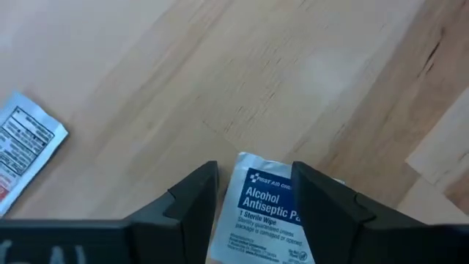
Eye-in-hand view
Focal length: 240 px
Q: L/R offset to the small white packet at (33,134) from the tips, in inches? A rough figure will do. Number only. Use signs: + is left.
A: 4
